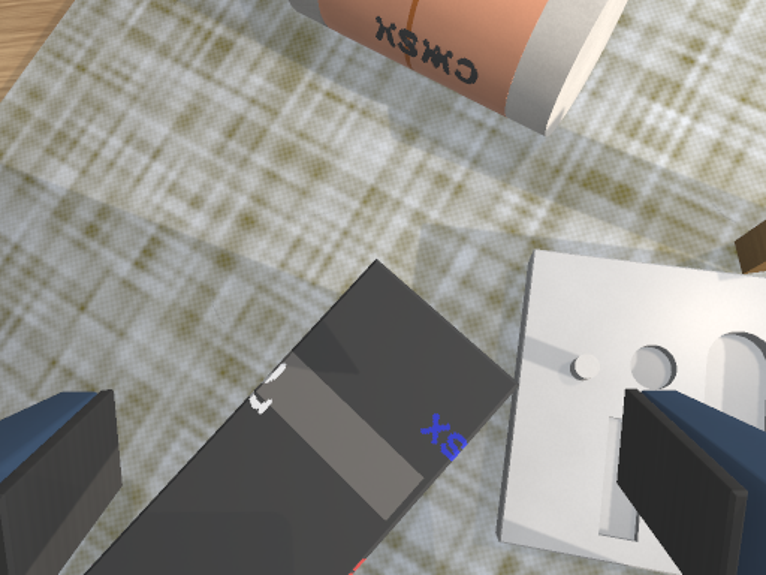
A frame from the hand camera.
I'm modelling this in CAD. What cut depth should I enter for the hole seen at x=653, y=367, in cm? 0.5 centimeters
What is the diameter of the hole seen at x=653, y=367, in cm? 1.4 centimeters
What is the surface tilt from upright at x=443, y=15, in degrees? 42°
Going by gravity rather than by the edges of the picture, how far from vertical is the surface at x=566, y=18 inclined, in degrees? 67°
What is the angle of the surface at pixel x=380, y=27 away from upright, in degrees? 15°
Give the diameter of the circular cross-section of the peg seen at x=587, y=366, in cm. 0.7 centimeters
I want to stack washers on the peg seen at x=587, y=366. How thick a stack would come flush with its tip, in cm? 0.9 centimeters
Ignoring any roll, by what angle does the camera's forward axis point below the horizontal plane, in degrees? 76°
